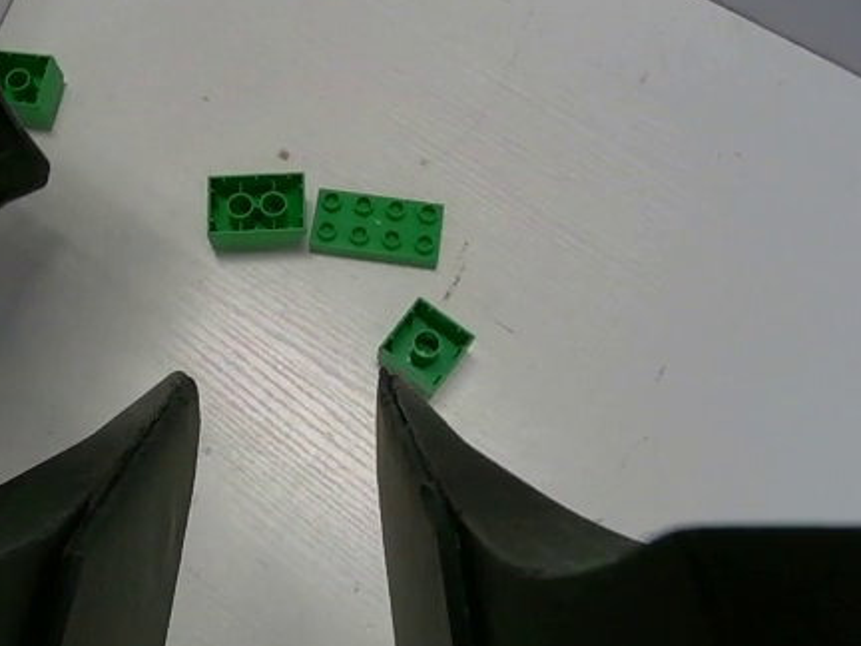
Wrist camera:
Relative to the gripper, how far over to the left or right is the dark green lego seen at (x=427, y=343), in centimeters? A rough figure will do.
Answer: Right by 6 cm
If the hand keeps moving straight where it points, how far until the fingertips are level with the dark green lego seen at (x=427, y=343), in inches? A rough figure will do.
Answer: 5 in
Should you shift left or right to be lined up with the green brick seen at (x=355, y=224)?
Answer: Right
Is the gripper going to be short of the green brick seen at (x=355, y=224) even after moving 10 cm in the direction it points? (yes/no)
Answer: Yes
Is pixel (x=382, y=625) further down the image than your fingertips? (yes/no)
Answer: Yes
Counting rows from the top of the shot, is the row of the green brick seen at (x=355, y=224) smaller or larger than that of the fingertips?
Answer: Smaller
